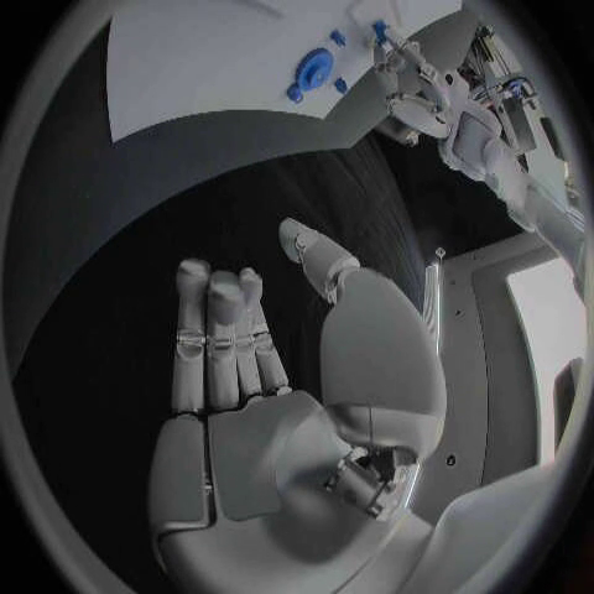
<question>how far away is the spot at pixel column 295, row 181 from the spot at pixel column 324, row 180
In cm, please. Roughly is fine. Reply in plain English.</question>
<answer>As the crow flies, the spot at pixel column 324, row 180 to the spot at pixel column 295, row 181 is 30 centimeters.</answer>
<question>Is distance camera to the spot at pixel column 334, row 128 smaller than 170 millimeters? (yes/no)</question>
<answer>no</answer>
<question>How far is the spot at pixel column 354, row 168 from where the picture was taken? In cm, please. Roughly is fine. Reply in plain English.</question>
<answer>From the viewpoint of this photo, the spot at pixel column 354, row 168 is 135 centimeters away.</answer>
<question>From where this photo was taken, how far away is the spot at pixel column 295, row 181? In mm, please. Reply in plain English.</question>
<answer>The spot at pixel column 295, row 181 appears at a camera distance of 855 millimeters.</answer>
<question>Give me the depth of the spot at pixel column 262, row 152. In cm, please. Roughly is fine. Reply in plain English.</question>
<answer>The estimated depth of the spot at pixel column 262, row 152 from the camera is 31 centimeters.</answer>
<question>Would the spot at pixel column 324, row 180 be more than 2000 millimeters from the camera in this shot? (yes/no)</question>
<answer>no</answer>
